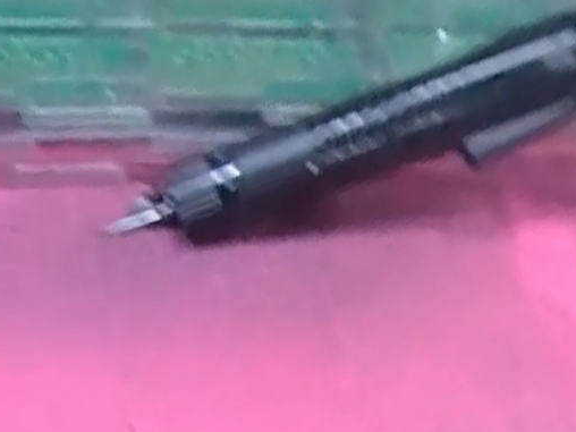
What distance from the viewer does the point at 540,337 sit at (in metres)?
0.312

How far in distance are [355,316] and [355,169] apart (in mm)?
64

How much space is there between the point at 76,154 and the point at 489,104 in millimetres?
178

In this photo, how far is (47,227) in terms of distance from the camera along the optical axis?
0.360 m

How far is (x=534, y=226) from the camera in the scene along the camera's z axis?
0.364 metres

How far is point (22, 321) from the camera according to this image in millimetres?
334

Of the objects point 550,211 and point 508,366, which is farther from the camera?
point 550,211

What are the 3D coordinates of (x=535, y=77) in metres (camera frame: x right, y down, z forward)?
(0.095, -0.053, 0.328)

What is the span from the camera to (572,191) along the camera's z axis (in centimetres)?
38.0

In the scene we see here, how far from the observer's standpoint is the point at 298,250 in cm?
34.6

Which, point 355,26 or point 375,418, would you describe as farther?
point 355,26

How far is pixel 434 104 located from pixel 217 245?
105 millimetres

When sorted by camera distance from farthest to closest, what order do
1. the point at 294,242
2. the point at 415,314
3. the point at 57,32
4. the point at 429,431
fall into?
the point at 57,32
the point at 294,242
the point at 415,314
the point at 429,431

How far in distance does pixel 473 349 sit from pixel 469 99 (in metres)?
0.098

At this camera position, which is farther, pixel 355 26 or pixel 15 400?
pixel 355 26

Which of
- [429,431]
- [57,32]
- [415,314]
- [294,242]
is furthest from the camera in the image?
[57,32]

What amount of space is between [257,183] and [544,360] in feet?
0.426

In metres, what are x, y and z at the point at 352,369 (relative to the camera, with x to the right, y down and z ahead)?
(0.023, 0.054, 0.298)

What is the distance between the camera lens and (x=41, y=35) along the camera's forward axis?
40.8 centimetres

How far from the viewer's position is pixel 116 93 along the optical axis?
0.359 meters

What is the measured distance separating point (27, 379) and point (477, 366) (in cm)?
16.8

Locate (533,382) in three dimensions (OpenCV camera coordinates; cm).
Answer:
(8.7, 5.9, 30.0)

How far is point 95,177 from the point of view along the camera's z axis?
37.5 centimetres
